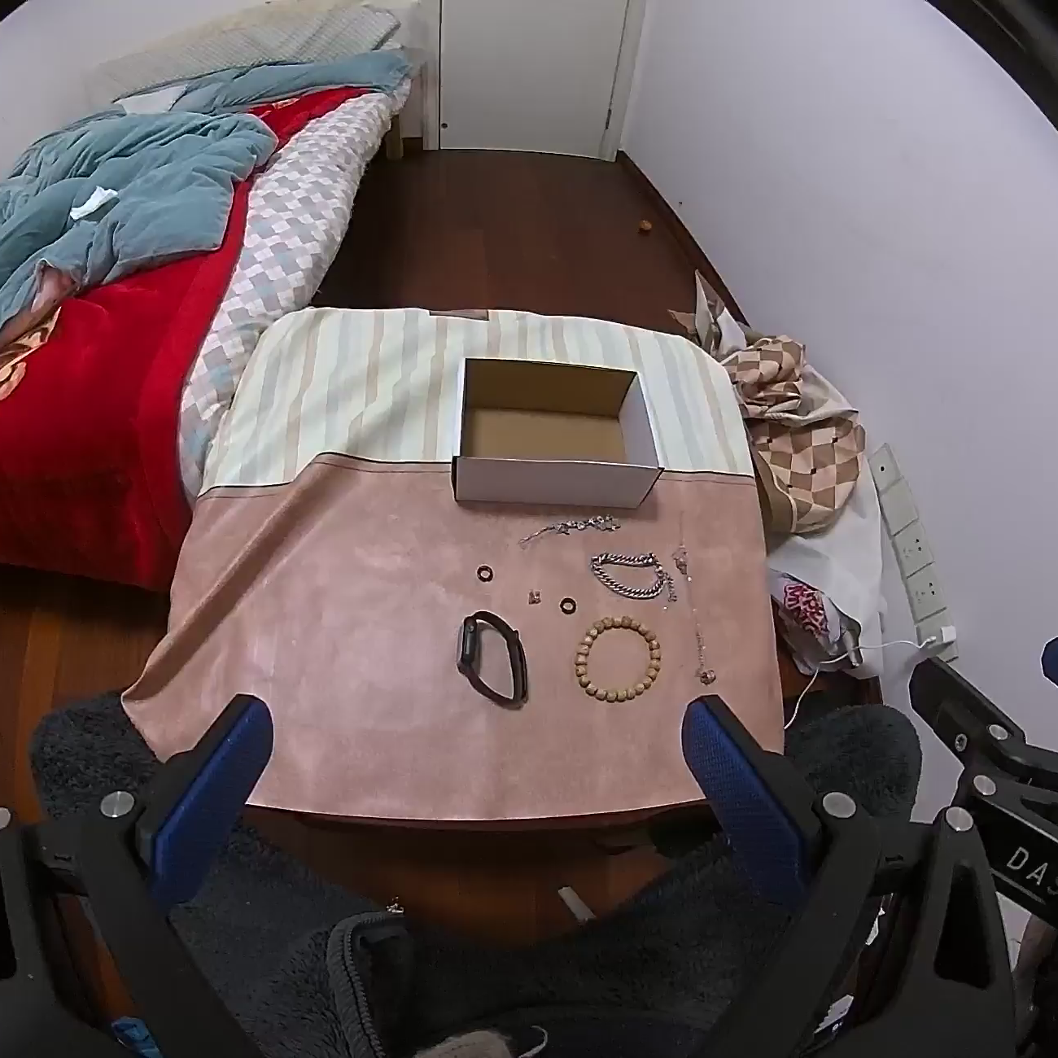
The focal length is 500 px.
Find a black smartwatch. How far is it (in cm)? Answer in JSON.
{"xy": [468, 644], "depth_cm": 39.4}
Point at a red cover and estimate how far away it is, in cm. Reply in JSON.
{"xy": [70, 465], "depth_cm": 45.3}
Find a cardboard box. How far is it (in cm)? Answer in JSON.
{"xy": [544, 435], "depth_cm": 49.4}
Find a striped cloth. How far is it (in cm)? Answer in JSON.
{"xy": [364, 383], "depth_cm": 50.9}
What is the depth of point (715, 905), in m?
0.278
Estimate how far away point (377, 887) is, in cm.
68.3
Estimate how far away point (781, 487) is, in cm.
75.0
